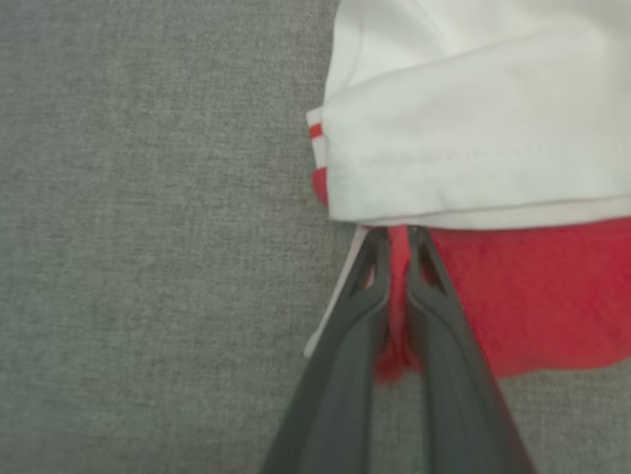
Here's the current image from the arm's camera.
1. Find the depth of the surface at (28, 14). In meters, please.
0.145 meters.
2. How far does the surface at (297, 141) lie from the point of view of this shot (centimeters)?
11.2 centimeters, roughly.
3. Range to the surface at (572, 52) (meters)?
The surface at (572, 52) sits about 0.087 meters away.
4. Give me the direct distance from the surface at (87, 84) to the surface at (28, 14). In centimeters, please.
Roughly 4.3 centimeters in a straight line.
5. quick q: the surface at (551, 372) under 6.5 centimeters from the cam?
No.
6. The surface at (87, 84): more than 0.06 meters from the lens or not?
Yes.
